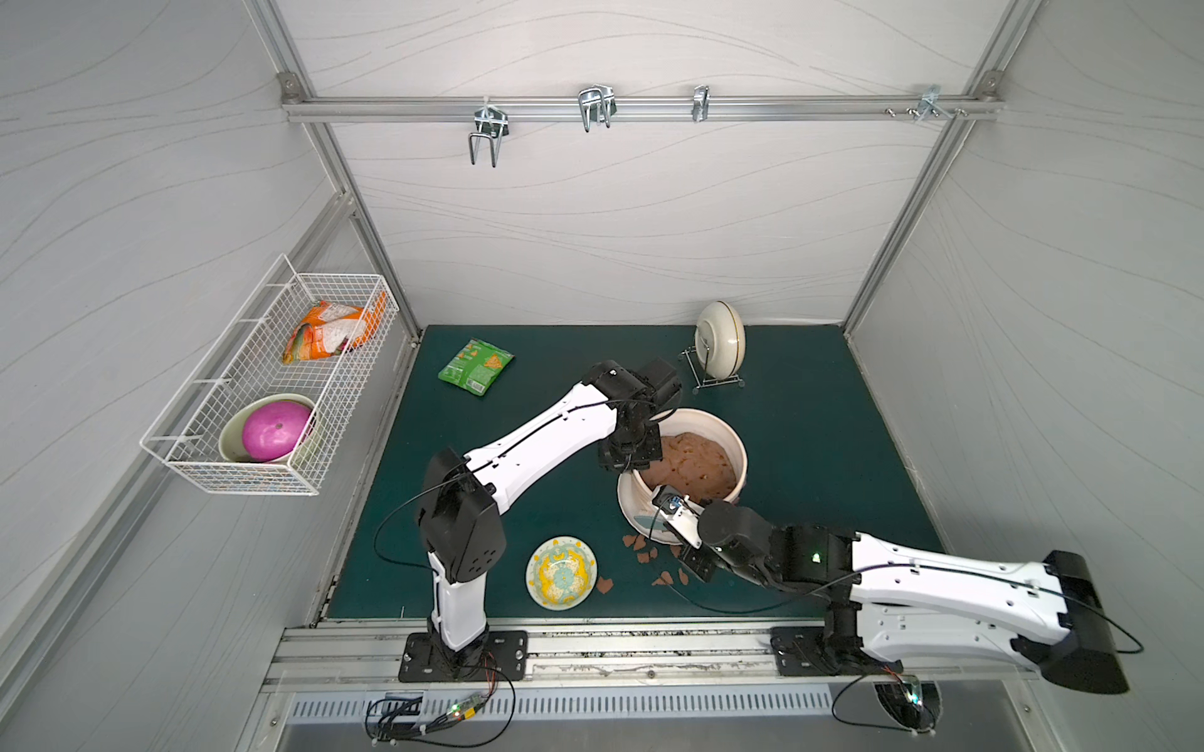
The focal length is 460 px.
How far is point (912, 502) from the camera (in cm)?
94.1
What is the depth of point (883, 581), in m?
0.482
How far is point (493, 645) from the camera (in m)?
0.754
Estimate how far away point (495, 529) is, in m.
0.472
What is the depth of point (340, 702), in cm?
71.0
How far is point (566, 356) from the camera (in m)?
1.157
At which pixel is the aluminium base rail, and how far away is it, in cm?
(306, 656), 76.2 cm
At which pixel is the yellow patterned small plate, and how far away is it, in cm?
(562, 569), 83.1 cm
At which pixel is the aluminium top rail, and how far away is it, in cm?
(460, 111), 79.4 cm
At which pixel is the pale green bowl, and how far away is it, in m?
(232, 446), 0.584 m
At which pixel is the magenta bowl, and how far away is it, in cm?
(272, 429), 57.9 cm
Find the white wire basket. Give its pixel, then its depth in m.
(270, 412), 0.593 m
